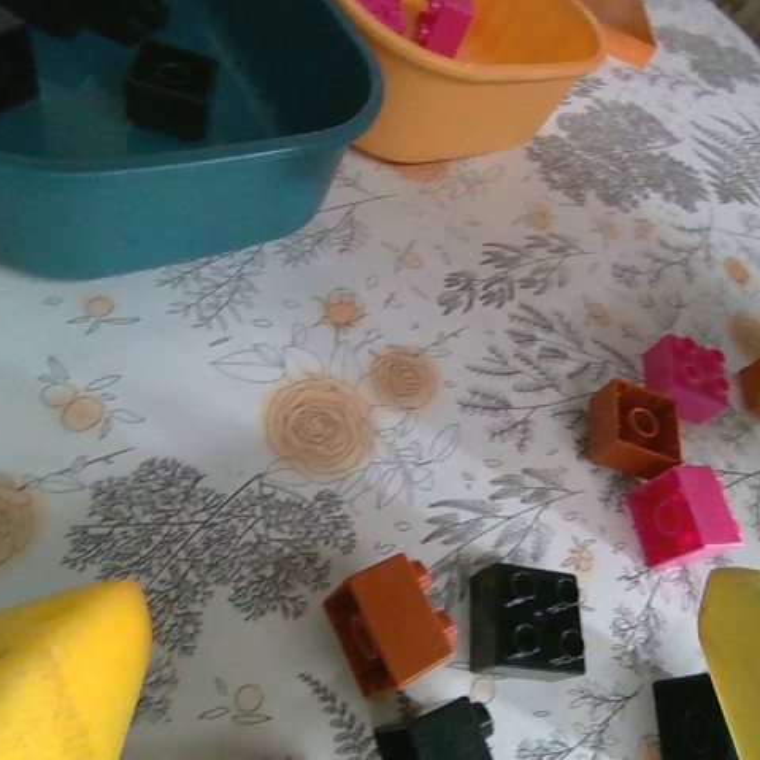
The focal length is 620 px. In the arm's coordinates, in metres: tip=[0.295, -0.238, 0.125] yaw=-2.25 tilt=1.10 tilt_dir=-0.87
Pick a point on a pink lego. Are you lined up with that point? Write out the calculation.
Pink lego: pixel (686, 522)
Where the gripper would land, going straight down: (293, 703)
Error right in the image ~ 0.134 m
Error up in the image ~ 0.062 m
Image right, in the arm's axes = (cos(yaw), sin(yaw)) = (cos(-2.25), sin(-2.25)) = (-0.628, -0.778)
Image up, in the arm's axes = (-sin(yaw), cos(yaw)) = (0.778, -0.628)
Move = error right * image right + error up * image up = 0.134 * (-0.628, -0.778) + 0.062 * (0.778, -0.628) = (-0.036, -0.143) m
Target = tip + move = (0.295, -0.238) + (-0.036, -0.143) = (0.259, -0.381) m
Length of the move = sqrt((-0.036)**2 + (-0.143)**2) = 0.147 m
Lined up (within 0.02 m)? 0.147 >= 0.02, so no
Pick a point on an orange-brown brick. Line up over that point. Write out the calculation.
Orange-brown brick: pixel (394, 637)
Where the gripper would land, going straight down: (293, 703)
Error right in the image ~ 0.020 m
Error up in the image ~ 0.014 m
Image right, in the arm's axes = (cos(yaw), sin(yaw)) = (cos(-2.25), sin(-2.25)) = (-0.628, -0.778)
Image up, in the arm's axes = (-sin(yaw), cos(yaw)) = (0.778, -0.628)
Move = error right * image right + error up * image up = 0.020 * (-0.628, -0.778) + 0.014 * (0.778, -0.628) = (-0.002, -0.024) m
Target = tip + move = (0.295, -0.238) + (-0.002, -0.024) = (0.293, -0.262) m
Length of the move = sqrt((-0.002)**2 + (-0.024)**2) = 0.024 m
Already lined up (within 0.02 m)? 0.024 >= 0.02, so no
